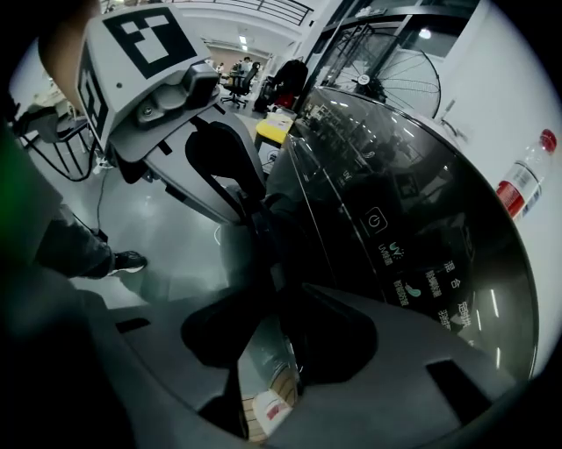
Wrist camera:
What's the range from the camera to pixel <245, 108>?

269.4 cm, roughly.

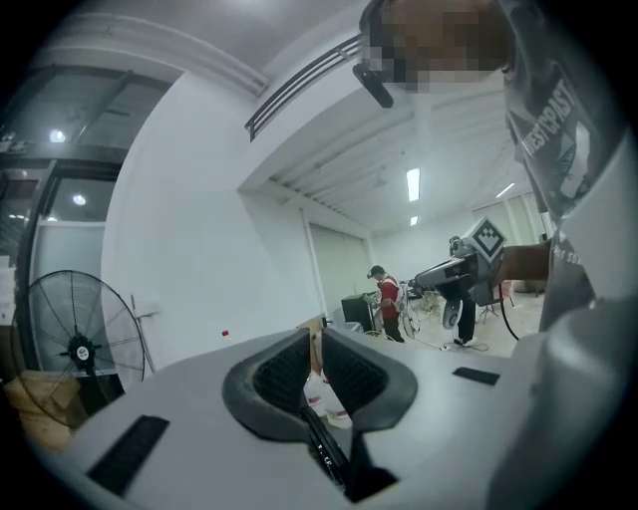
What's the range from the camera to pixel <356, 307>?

251.6 cm, roughly.

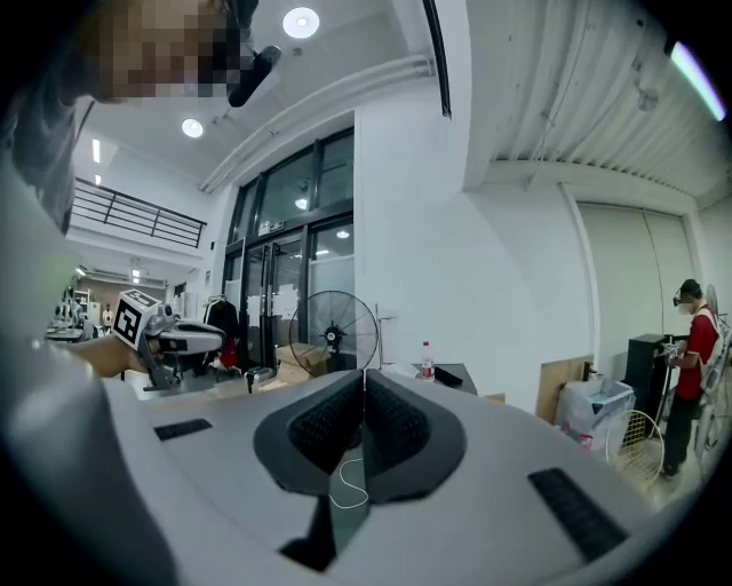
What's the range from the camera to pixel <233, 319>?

282.1 cm, roughly.

